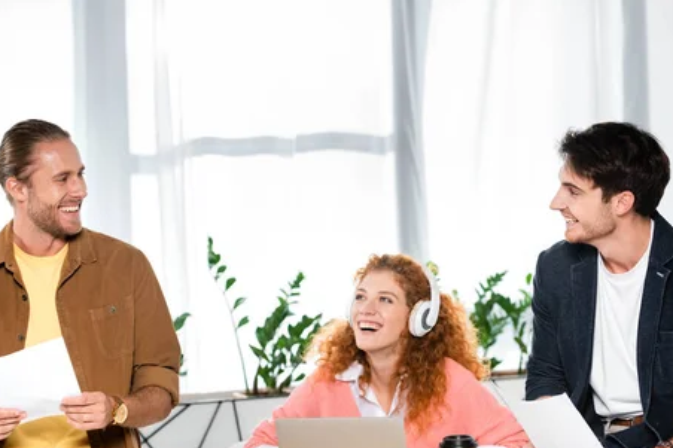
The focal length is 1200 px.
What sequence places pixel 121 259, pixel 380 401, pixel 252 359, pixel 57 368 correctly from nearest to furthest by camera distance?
pixel 57 368 → pixel 121 259 → pixel 380 401 → pixel 252 359

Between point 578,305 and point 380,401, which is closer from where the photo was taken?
point 578,305

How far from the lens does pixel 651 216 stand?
271 centimetres

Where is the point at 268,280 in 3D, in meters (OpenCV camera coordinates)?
(-0.27, 0.22, 4.74)

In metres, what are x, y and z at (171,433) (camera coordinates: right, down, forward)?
(-0.60, 0.76, 4.32)

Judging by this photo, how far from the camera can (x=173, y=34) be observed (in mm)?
4736

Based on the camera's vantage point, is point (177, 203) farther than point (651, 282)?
Yes

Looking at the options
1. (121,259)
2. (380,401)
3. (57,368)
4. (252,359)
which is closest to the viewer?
(57,368)

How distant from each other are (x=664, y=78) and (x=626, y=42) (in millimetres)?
211

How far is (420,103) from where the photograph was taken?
4.84 meters

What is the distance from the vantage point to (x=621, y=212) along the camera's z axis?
8.75ft

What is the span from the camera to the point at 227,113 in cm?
477

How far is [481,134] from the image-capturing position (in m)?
4.84

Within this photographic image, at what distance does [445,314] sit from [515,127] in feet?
5.47

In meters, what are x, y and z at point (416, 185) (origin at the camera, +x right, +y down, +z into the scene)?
(0.32, -0.16, 4.84)

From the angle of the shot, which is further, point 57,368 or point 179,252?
point 179,252

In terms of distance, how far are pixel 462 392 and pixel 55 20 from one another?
2479 mm

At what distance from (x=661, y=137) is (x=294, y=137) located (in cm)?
147

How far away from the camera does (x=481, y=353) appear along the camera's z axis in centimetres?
469

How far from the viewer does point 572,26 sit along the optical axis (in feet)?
16.1

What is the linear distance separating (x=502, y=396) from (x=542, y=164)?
1.01m

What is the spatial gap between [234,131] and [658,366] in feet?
8.34

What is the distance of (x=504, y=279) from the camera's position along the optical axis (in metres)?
4.85
